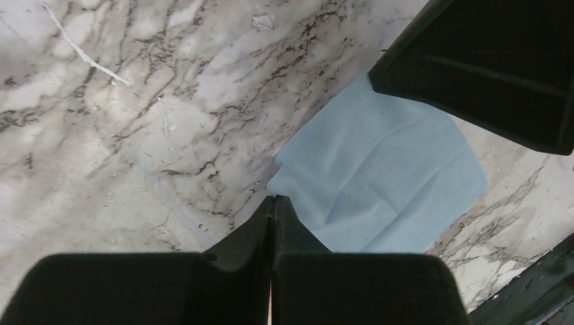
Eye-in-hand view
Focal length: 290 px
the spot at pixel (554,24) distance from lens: 7.7 cm.
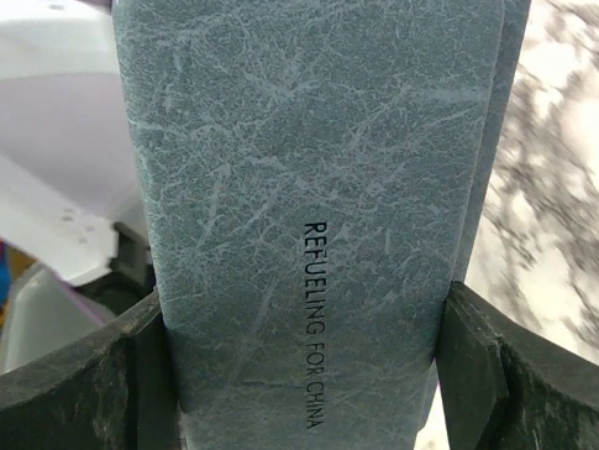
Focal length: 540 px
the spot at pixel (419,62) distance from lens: 8.8 cm.
